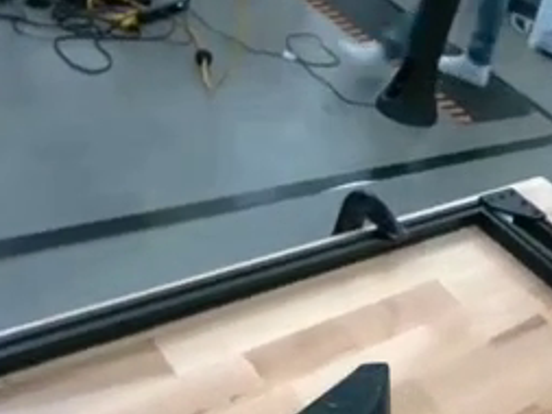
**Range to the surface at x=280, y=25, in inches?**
136 in

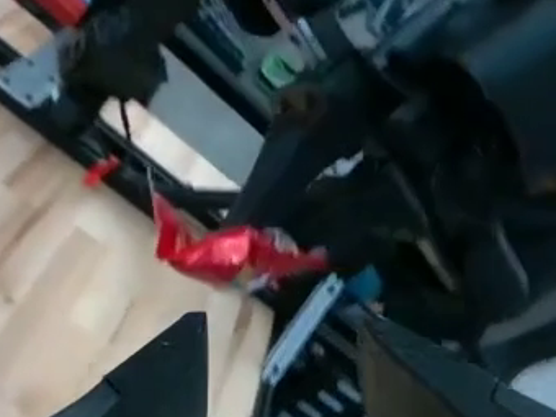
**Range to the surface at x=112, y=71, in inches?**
22 in

